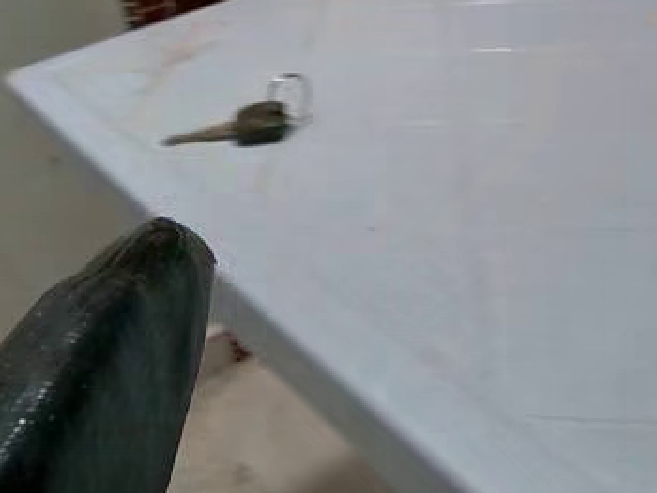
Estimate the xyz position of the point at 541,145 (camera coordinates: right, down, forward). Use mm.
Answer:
(113, -54, 396)

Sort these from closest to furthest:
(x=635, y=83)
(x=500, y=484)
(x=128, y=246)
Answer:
(x=128, y=246) < (x=500, y=484) < (x=635, y=83)

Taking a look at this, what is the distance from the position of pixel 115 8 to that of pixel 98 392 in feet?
3.515

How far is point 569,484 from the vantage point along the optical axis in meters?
0.223

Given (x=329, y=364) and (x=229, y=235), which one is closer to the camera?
(x=329, y=364)

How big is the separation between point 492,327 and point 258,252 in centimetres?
12.1

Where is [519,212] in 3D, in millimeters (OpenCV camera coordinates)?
(88, -16, 347)

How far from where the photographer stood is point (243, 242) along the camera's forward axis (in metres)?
0.365

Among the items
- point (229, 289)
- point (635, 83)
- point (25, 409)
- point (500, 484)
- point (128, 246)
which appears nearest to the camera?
point (25, 409)

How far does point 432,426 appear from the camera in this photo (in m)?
0.251

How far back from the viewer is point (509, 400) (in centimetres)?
25.5

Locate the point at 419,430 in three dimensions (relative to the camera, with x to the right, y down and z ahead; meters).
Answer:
(0.030, 0.060, 0.250)

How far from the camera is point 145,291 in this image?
8.2 centimetres

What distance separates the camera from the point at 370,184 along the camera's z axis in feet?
1.284

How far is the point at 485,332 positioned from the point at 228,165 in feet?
0.679

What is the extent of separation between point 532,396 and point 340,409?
6.9 cm

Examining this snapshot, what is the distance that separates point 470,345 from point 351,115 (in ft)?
0.726

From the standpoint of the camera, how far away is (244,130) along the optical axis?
1.495ft

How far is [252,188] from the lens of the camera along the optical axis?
409 mm

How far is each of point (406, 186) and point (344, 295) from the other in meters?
0.088

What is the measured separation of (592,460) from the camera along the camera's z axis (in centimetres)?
22.9

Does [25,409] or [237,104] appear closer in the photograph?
[25,409]

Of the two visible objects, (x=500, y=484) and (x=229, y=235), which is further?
(x=229, y=235)
